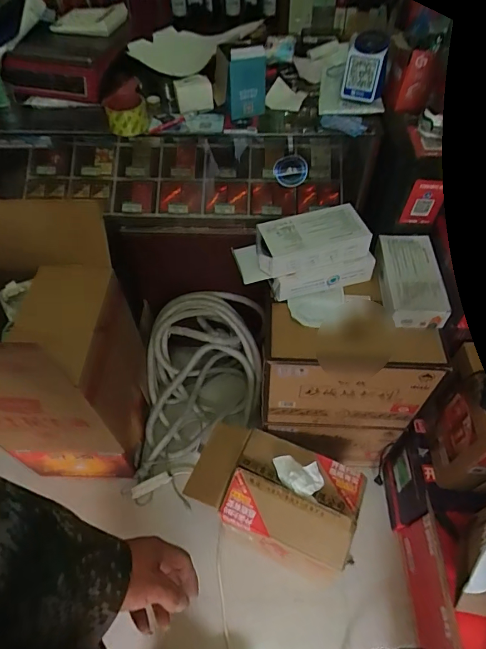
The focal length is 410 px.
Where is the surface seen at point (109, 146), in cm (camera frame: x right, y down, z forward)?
(-35.5, -47.5, 110.1)

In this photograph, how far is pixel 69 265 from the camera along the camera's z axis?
0.960m

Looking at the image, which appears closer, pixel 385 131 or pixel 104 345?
pixel 385 131

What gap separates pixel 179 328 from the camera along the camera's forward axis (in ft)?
4.311

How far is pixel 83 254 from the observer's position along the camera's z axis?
0.957 meters

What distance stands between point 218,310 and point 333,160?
1.822ft

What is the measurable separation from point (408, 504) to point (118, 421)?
2.853ft

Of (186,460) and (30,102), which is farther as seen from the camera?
(186,460)

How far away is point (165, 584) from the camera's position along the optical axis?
42.5 cm

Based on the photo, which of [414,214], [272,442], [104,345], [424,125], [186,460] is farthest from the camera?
[186,460]

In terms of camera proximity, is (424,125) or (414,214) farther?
(414,214)

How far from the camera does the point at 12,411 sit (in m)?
0.875

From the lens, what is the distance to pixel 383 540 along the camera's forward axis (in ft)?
3.812

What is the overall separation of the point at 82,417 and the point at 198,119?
0.712 metres

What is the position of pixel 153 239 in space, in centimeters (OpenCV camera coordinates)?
(-25.3, -24.0, 116.3)

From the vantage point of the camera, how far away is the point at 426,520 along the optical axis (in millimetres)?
1016

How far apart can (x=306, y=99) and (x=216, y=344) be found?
0.724m

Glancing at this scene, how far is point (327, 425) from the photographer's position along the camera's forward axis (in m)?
1.084

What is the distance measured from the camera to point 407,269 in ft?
3.040

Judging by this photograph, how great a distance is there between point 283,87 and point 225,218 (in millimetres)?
340

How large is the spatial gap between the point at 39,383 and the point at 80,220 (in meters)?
0.371

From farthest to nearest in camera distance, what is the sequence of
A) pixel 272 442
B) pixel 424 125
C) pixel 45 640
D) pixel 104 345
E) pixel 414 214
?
pixel 104 345, pixel 272 442, pixel 414 214, pixel 424 125, pixel 45 640

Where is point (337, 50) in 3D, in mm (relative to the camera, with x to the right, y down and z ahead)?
(234, -679, 1025)
